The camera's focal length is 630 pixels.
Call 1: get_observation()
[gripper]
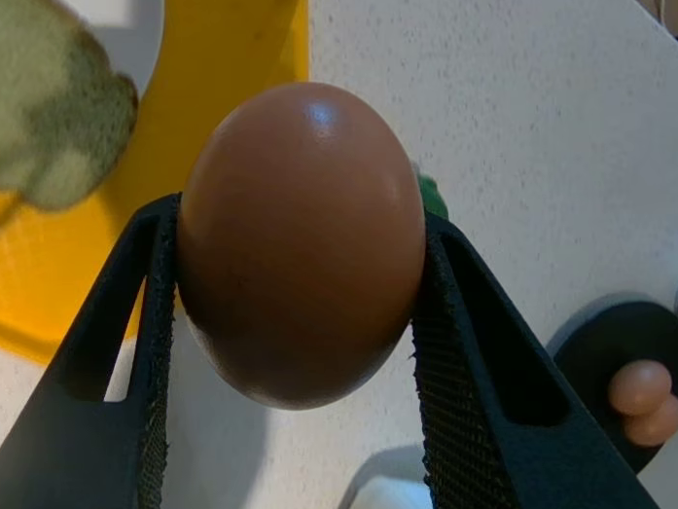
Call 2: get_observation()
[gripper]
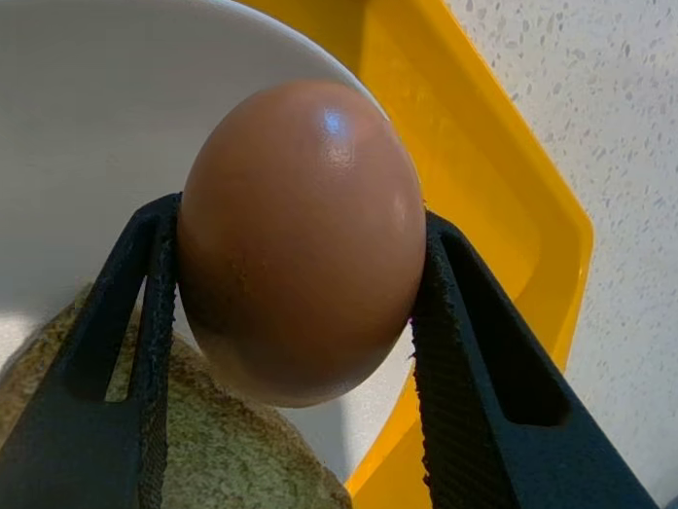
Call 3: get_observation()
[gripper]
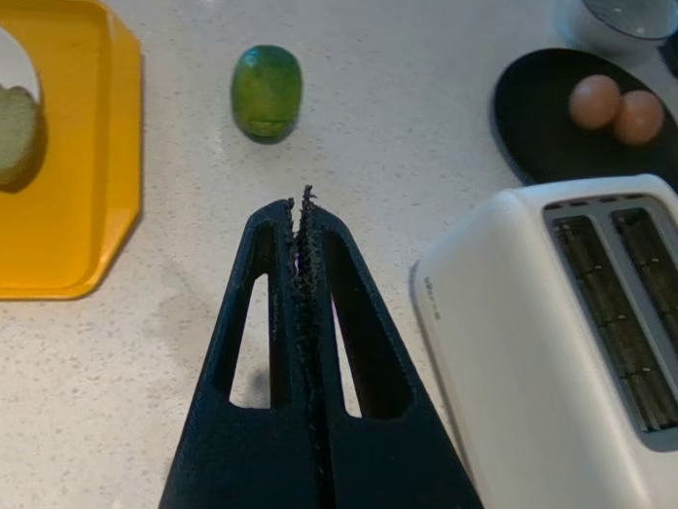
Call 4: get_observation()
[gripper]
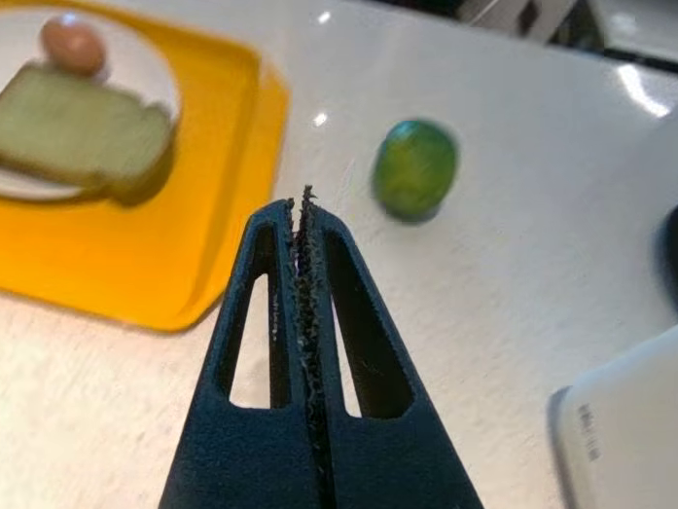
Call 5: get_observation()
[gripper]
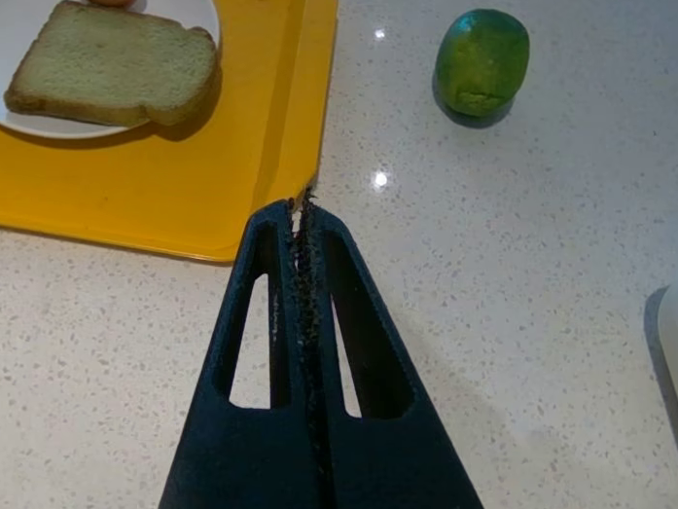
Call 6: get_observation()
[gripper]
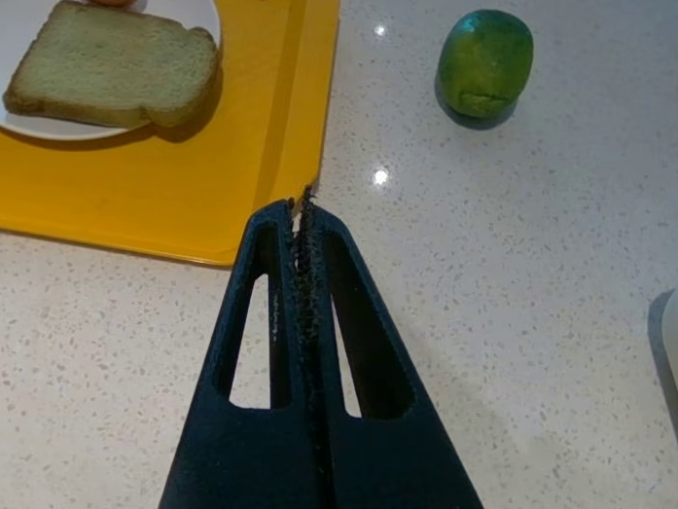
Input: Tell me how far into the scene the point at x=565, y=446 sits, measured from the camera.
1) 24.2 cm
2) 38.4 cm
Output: 2
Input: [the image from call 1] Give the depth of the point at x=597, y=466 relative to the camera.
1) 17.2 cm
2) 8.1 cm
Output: 2
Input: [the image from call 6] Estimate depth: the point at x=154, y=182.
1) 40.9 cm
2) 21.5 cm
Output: 1
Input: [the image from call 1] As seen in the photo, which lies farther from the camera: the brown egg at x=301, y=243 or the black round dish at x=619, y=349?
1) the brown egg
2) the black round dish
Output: 2
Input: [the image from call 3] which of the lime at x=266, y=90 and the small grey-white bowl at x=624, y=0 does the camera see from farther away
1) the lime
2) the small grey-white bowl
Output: 2
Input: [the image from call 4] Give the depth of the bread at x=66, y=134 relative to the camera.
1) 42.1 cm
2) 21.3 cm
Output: 1
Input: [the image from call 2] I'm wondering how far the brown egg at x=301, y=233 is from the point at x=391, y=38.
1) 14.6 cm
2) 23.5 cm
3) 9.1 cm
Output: 3
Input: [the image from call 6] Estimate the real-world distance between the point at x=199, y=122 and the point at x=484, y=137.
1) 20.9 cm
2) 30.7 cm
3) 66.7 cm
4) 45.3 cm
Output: 1
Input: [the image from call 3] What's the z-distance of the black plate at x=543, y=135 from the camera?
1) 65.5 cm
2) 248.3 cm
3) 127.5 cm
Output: 1
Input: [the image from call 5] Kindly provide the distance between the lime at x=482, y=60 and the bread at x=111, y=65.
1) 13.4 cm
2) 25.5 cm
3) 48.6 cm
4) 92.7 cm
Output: 2
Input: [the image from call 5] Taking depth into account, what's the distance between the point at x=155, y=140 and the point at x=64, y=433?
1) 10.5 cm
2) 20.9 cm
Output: 2
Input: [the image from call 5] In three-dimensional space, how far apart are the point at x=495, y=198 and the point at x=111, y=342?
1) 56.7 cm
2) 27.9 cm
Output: 2
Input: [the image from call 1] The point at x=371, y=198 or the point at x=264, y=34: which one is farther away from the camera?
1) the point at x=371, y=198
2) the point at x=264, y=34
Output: 2
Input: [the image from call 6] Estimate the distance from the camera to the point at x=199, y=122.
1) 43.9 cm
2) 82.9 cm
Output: 1
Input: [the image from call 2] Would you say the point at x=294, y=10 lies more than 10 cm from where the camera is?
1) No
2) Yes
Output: 2
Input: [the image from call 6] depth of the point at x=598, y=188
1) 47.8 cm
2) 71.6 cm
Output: 1
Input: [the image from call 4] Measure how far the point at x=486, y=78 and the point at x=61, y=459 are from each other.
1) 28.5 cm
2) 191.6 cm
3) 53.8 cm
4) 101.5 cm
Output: 3
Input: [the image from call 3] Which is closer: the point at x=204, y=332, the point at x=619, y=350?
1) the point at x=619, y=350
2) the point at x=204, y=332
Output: 1
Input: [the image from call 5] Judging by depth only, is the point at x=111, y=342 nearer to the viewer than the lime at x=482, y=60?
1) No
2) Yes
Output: 2
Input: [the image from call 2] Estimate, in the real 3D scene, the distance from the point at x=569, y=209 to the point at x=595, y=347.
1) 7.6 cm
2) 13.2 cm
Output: 2
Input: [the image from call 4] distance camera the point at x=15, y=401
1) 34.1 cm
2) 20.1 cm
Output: 1
